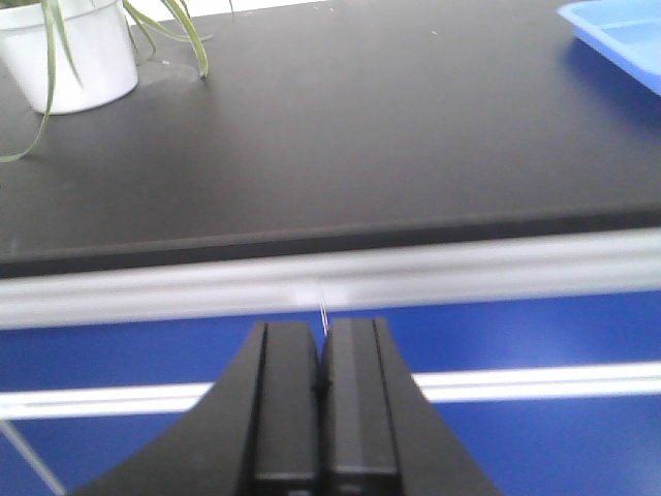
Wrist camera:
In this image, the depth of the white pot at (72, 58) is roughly 59.7cm.
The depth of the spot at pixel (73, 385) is 52.7cm.
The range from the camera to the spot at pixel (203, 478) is 6.9cm.
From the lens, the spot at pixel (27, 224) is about 42.5cm away.
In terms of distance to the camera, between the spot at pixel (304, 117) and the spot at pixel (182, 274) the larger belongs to the spot at pixel (304, 117).
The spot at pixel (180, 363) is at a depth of 49.8cm.
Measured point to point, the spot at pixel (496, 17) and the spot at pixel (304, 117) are 37.0cm apart.
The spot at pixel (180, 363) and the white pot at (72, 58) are 37.7cm apart.
